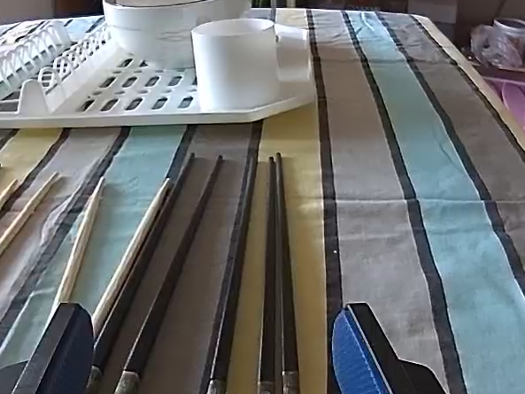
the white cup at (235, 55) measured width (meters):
0.064
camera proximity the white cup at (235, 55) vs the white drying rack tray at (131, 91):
white cup
